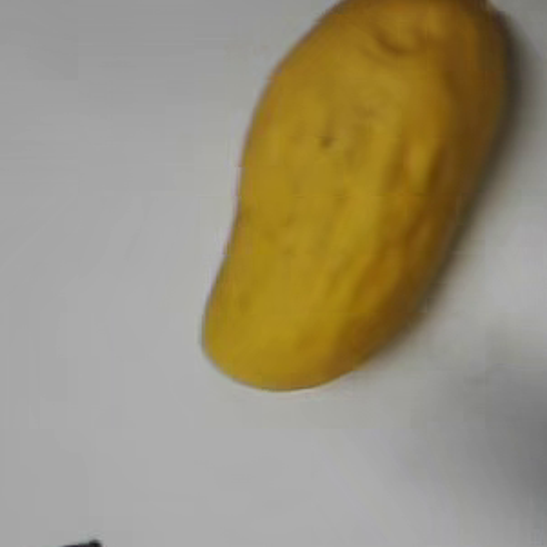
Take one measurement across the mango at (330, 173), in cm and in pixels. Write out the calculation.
True span ≈ 6.4 cm
Edge pixels: (246, 139), (461, 228)
Span in the image = sqrt((461 - 246)^2 + (228 - 139)^2) = 233 px
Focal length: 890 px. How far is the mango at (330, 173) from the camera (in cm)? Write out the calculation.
Distance from the camera = focal length * true span / span in the image = 890 * 6.4 / 233 = 24.4 cm
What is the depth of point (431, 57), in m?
0.226
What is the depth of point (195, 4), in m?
0.291
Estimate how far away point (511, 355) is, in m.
0.275
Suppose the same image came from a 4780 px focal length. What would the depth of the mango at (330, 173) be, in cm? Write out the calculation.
Distance from the camera = focal length * true span / span in the image = 4780 * 6.4 / 233 = 131.3 cm
